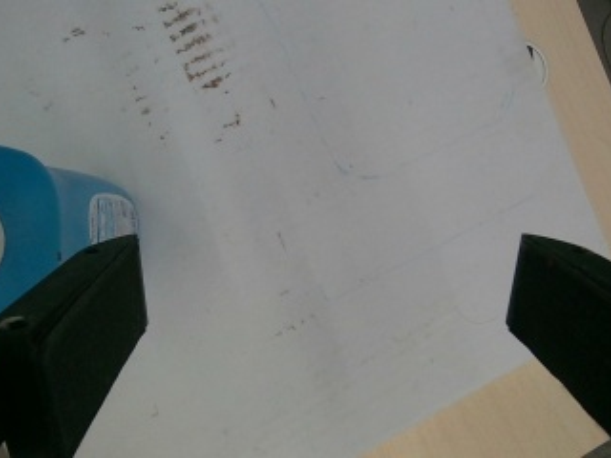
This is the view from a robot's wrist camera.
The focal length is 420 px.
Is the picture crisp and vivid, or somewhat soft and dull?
Somewhat soft and dull
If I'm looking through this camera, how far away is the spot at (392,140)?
around 342 mm
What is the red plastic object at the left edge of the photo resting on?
It's blue, and it's on a white sheet
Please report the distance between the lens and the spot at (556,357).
around 87 mm
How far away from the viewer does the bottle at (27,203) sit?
around 138 mm
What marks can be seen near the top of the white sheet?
A row of short brown smudges
